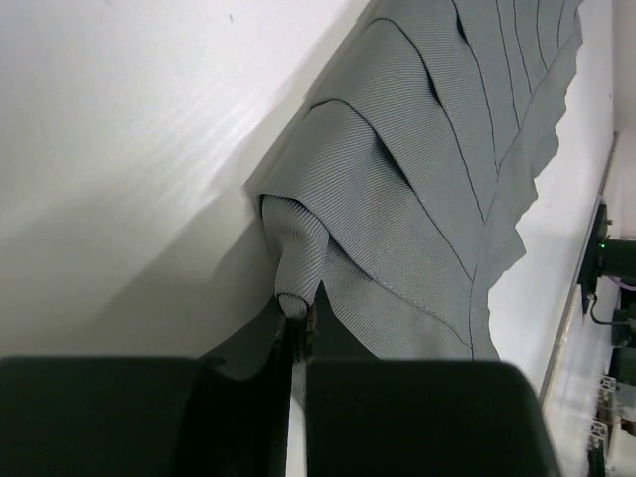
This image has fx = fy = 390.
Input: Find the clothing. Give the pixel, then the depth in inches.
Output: x=397, y=190, 7 in
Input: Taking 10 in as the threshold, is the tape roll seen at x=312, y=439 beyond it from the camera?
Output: I can't find the tape roll in this picture.
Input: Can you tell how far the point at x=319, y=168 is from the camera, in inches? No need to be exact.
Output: 5 in
